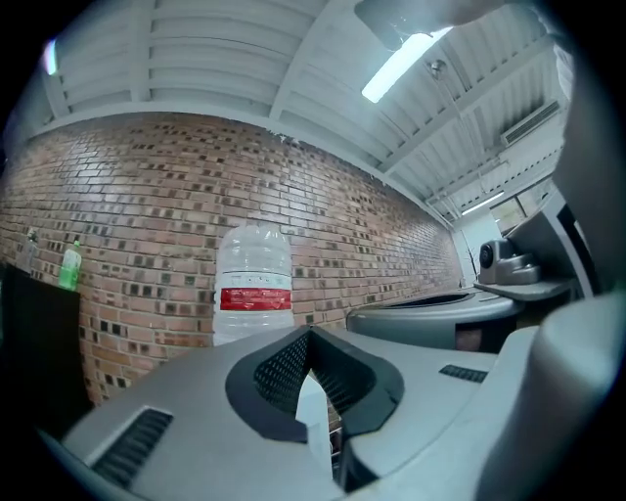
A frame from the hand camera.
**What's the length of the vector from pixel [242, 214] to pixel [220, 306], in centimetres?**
57.2 cm

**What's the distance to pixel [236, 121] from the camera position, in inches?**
44.1 in

